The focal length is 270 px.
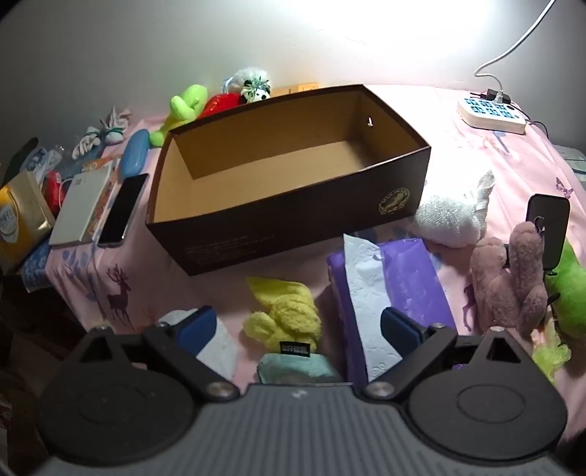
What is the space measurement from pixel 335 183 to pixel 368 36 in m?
0.519

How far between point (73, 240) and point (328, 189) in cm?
55.7

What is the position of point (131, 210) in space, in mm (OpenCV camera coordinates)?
(-326, -63, 444)

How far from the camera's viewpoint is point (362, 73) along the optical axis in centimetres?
58.7

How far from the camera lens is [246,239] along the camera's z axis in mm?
296

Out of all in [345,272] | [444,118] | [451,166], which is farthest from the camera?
[444,118]

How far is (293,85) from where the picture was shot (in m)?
0.621

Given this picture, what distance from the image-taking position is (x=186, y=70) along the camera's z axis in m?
0.564

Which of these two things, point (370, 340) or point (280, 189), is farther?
point (280, 189)

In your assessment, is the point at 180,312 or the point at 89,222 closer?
the point at 180,312

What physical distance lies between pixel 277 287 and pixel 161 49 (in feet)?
2.215

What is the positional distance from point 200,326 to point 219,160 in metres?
0.382

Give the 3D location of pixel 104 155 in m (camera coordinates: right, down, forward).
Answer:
(-0.567, -0.253, 0.601)

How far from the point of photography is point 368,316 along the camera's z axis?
20.4 cm

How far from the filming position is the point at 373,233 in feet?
1.136

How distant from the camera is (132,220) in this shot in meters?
0.439

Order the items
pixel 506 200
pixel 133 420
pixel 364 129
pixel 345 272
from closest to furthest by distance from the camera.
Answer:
pixel 133 420, pixel 345 272, pixel 506 200, pixel 364 129

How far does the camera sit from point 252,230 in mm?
284

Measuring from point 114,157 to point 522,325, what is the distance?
837 millimetres

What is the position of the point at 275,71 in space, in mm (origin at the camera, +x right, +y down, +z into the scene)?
(-69, -434, 590)

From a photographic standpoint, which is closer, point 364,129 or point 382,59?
point 364,129

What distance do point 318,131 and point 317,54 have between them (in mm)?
290

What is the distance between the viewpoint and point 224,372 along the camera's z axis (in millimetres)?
232
